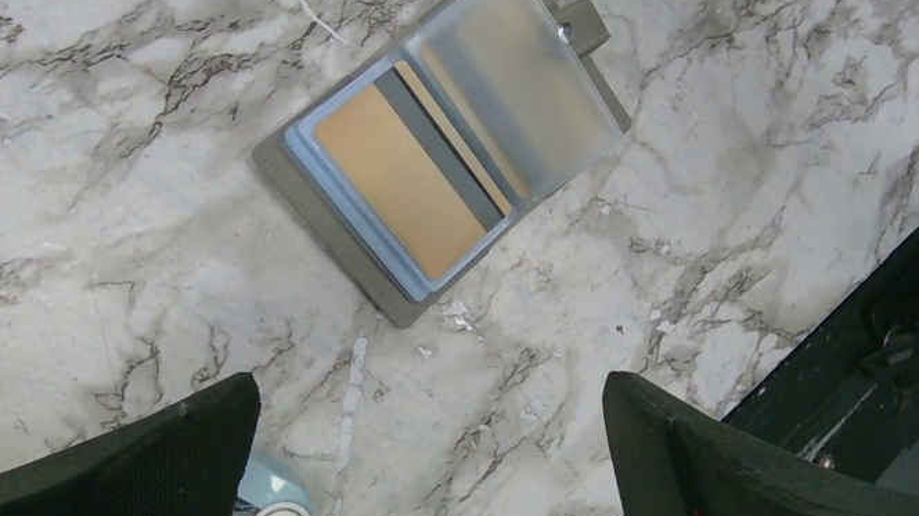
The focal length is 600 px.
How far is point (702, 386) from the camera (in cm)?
35.9
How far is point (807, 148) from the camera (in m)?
0.379
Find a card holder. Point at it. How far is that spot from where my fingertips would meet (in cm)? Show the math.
Where the fingertips would meet: pixel (430, 385), depth ~ 14.9 cm
Card holder: pixel (451, 133), depth ~ 27.6 cm
Ahead = object depth - fingertip depth = 27.6 - 14.9 = 12.7 cm
Right of the fingertips ~ 0.4 cm
Down from the fingertips ~ -10.0 cm
Total distance = sqrt(ahead**2 + right**2 + down**2) = sqrt(12.7**2 + 0.4**2 + (-10.0)**2) = 16.2 cm
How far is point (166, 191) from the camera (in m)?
0.246
